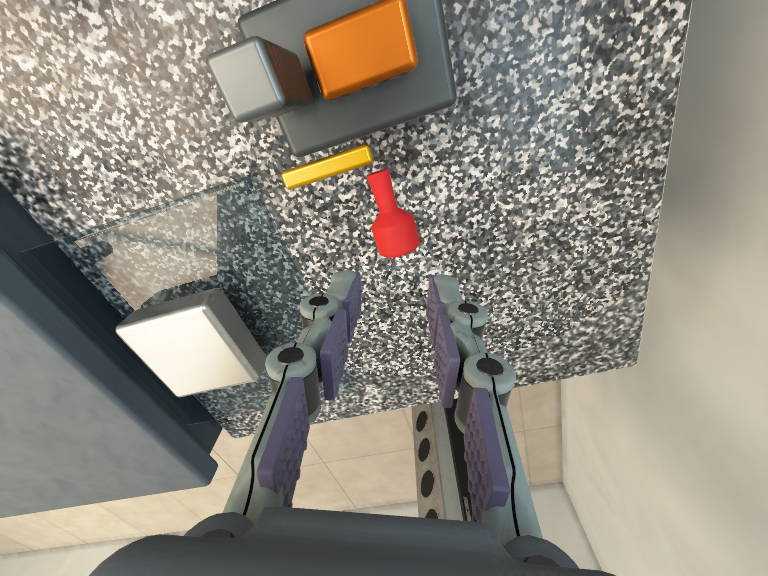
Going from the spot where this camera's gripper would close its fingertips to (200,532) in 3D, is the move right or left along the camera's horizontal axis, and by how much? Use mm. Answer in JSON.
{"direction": "left", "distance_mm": 36}

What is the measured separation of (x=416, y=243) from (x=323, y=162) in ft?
0.26

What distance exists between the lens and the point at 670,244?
2.050 feet

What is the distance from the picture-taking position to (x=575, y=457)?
161.1cm

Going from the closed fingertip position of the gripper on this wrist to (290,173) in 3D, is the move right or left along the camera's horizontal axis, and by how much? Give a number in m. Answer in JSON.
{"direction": "left", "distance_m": 0.063}

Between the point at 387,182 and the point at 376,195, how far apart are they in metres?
0.01

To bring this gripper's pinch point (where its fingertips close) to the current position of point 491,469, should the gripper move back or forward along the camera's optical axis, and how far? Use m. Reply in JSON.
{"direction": "back", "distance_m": 0.073}

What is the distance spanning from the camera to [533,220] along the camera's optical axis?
0.36 metres

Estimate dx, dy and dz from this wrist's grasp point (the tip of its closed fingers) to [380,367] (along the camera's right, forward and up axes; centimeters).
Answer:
(-0.9, 34.2, -11.1)

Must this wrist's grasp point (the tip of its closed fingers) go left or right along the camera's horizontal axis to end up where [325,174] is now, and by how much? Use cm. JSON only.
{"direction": "left", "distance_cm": 4.1}

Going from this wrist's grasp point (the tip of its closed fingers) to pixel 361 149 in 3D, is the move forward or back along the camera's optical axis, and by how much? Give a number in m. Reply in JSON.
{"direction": "forward", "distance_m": 0.051}

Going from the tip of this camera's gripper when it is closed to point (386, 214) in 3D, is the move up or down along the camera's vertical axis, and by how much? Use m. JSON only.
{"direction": "up", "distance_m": 0.059}

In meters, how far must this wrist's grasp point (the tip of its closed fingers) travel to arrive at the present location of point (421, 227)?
0.24

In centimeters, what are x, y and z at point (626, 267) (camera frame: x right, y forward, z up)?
(29.7, 38.5, 2.5)

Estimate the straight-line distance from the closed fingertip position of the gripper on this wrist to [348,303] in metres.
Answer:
0.02

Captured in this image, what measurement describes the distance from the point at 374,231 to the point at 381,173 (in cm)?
3.7

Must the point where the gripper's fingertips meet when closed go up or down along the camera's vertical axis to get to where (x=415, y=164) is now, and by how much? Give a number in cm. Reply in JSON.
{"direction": "up", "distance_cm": 14.0}

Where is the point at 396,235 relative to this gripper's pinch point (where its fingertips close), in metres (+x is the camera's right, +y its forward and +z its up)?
(0.004, 0.065, 0.045)

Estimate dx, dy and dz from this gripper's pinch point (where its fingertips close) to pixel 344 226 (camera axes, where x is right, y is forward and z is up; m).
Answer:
(-0.050, 0.225, 0.082)

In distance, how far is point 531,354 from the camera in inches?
18.20
